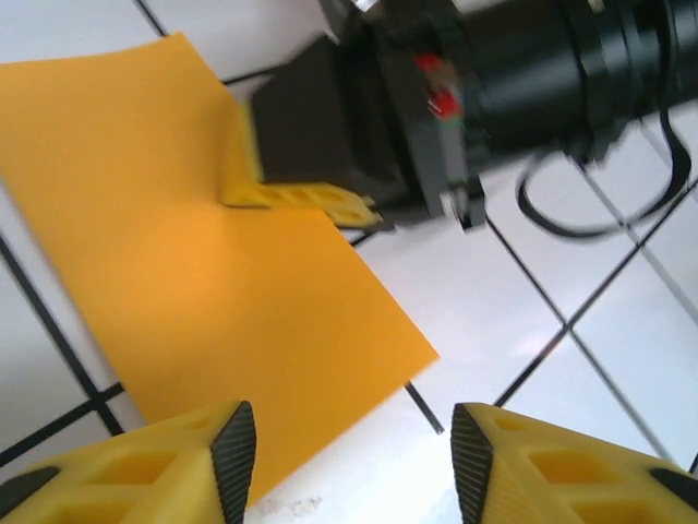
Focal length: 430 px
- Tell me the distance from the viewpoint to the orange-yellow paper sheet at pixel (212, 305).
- approx. 16.3 centimetres
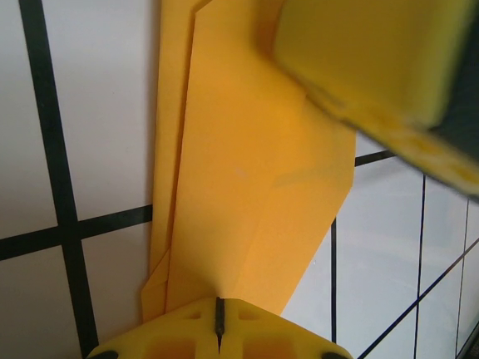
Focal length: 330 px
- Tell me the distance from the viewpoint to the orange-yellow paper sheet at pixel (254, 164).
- approx. 9.6 centimetres
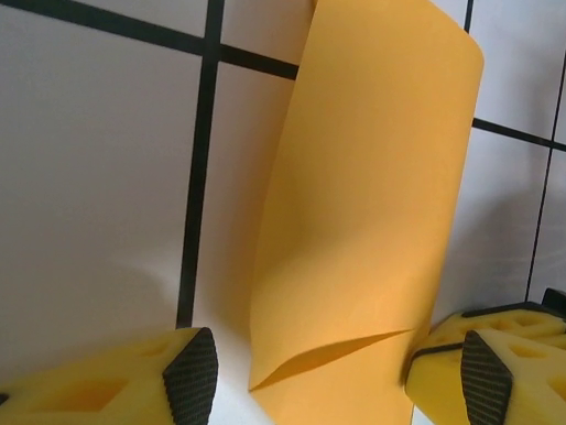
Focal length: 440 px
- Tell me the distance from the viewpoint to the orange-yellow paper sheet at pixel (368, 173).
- approx. 12.3 centimetres
